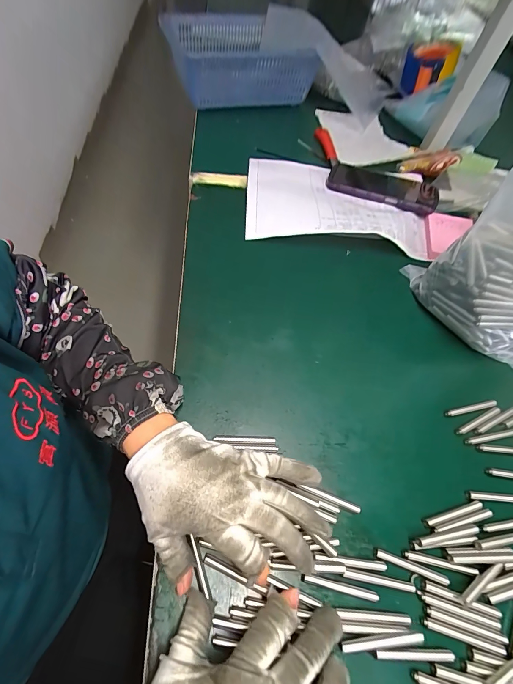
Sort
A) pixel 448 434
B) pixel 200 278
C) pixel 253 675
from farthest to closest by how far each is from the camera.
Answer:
1. pixel 200 278
2. pixel 448 434
3. pixel 253 675

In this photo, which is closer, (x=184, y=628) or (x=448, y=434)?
(x=184, y=628)

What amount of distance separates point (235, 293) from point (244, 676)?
39.7cm

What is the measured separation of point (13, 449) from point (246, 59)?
0.821 metres

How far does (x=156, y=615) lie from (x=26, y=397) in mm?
188

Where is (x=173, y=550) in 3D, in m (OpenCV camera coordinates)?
(-0.062, 0.154, 0.215)

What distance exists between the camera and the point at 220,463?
0.792 ft

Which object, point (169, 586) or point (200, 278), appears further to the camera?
point (200, 278)

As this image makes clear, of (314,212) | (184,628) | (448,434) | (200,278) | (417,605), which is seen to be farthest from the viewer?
(314,212)

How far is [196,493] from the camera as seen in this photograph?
0.710 feet

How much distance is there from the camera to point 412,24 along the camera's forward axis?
1.423 m

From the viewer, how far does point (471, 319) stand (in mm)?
398

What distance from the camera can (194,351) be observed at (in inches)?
13.85

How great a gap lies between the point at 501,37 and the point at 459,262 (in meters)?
0.489

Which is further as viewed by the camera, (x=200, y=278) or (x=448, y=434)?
(x=200, y=278)

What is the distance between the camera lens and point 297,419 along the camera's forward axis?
0.329 meters

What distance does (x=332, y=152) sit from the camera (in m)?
0.658

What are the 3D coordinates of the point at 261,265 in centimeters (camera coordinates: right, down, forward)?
(0.2, -10.5, 48.2)

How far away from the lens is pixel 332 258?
1.642ft

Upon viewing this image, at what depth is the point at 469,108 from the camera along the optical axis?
2.346 feet

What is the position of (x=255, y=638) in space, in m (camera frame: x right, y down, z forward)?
(-0.001, 0.196, 0.192)

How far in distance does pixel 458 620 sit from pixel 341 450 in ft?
0.487

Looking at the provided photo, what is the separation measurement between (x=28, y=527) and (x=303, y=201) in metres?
0.529
